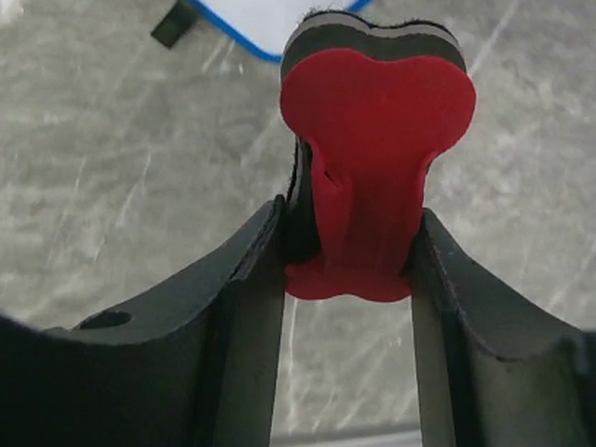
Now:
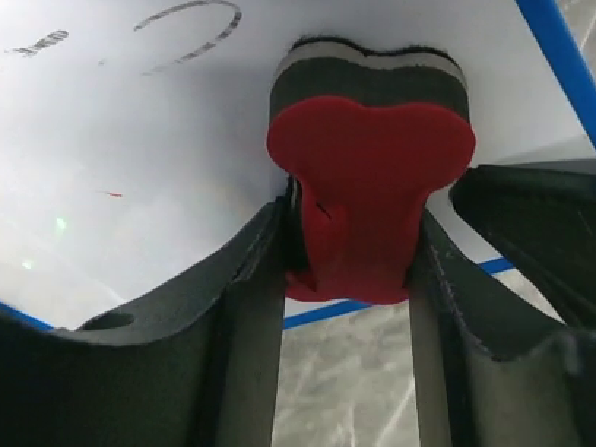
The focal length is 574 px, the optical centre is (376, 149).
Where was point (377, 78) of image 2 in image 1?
moved
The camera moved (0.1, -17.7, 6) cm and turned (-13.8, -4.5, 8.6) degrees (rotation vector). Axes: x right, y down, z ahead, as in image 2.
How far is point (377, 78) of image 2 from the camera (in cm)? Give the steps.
In image 1: it moved, so can't triangulate
Depth by eye ≈ 10.3 cm
